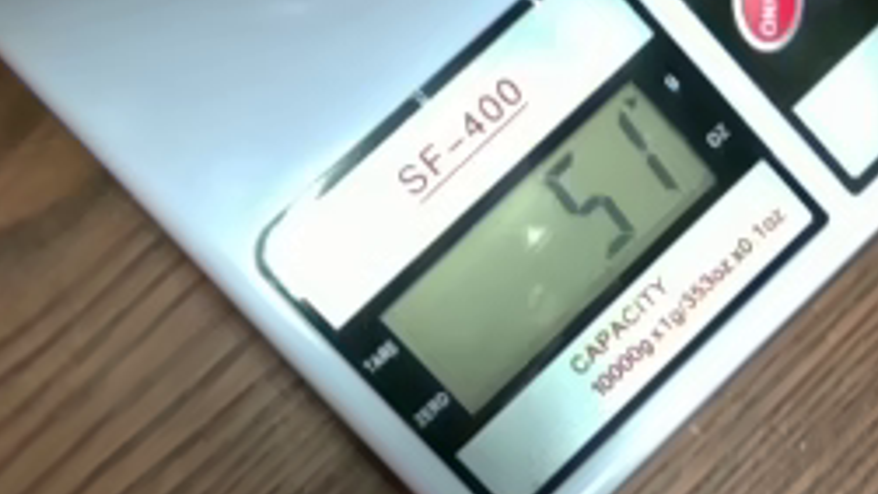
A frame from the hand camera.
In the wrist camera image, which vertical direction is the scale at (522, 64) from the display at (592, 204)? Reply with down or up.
Up.
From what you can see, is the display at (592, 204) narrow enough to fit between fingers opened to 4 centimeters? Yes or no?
Yes.
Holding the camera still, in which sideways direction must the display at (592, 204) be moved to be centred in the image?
Left.
